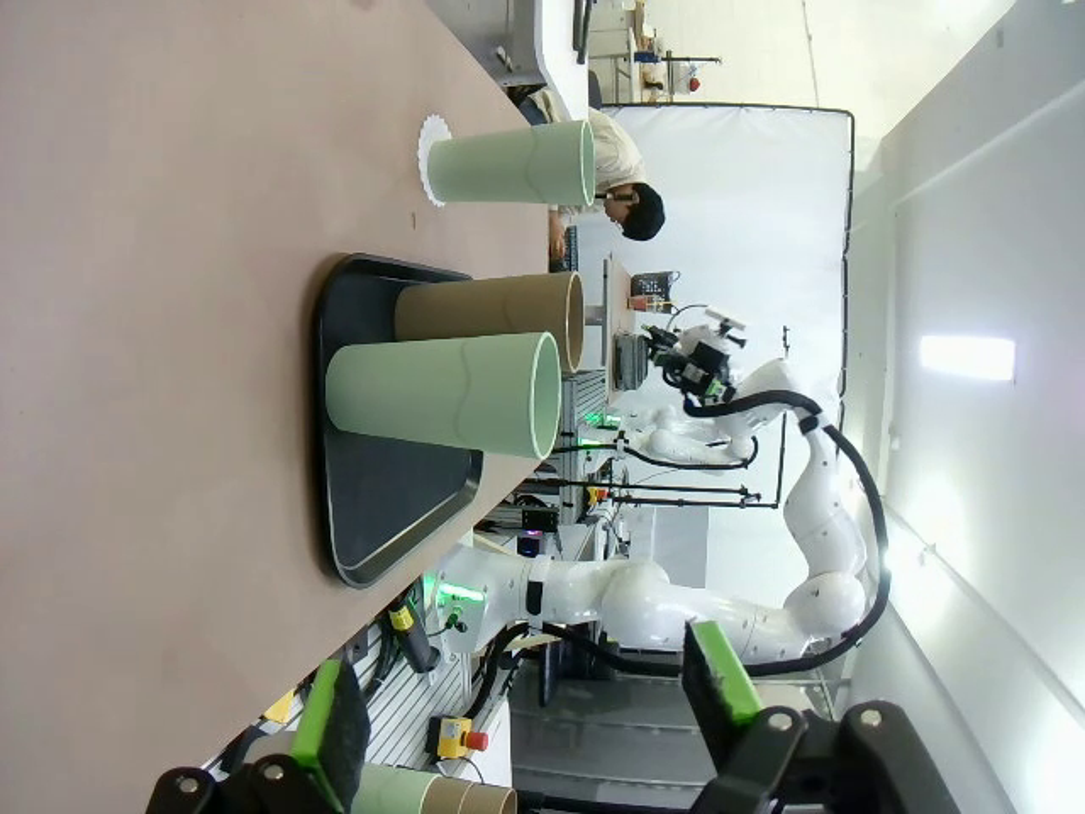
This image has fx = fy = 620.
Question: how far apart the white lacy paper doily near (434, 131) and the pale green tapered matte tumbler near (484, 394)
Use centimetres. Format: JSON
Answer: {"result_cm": 34.8}

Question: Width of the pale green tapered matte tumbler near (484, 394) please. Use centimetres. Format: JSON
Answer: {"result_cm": 6.8}

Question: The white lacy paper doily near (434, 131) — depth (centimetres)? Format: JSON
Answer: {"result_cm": 57.1}

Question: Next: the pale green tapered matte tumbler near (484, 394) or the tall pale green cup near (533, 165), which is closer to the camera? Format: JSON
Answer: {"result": "pale green tapered matte tumbler"}

